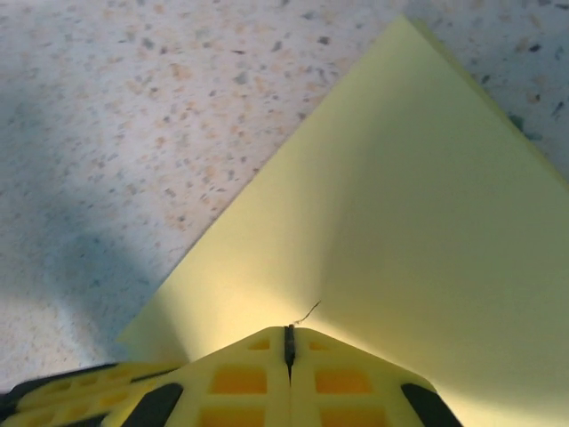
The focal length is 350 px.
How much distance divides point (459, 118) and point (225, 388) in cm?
7.5

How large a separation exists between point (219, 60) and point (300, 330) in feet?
0.266

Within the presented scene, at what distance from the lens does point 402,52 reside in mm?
79

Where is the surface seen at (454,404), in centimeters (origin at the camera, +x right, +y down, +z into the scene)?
(4.6, 5.0, 9.3)

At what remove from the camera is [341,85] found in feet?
0.291

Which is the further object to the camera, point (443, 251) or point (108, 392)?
point (108, 392)

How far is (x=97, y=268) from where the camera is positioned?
17.5cm

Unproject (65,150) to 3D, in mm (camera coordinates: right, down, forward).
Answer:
(-102, -31, 159)

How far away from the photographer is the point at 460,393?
0.091 m

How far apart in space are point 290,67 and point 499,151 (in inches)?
2.20

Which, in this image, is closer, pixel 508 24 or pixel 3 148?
pixel 508 24

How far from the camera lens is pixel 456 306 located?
8.5 cm

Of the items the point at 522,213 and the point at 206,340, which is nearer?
the point at 522,213

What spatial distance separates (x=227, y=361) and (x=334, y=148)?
0.057 meters

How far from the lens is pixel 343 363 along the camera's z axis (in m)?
0.071

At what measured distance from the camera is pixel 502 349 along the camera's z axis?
0.083 meters

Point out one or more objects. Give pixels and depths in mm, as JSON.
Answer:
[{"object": "paper", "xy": [400, 204], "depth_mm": 85}]

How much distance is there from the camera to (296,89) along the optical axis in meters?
0.095
